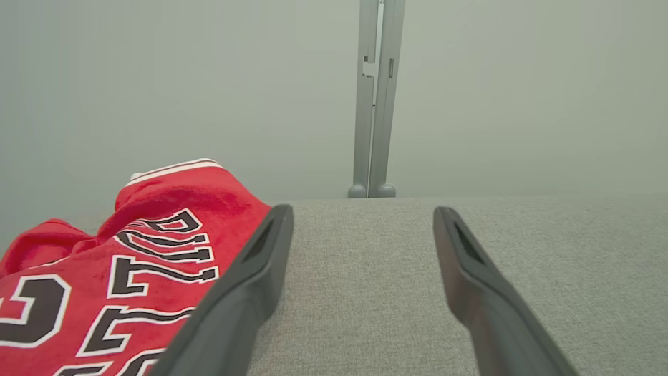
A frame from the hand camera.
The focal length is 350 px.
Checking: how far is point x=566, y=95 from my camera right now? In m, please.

0.694 m.

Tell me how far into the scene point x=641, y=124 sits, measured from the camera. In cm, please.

73.1 cm.

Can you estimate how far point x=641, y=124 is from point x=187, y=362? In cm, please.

99.3 cm.

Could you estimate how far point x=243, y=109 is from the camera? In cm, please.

67.6 cm.

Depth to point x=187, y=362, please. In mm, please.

61 mm.

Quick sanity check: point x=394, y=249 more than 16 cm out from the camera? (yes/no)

Yes.

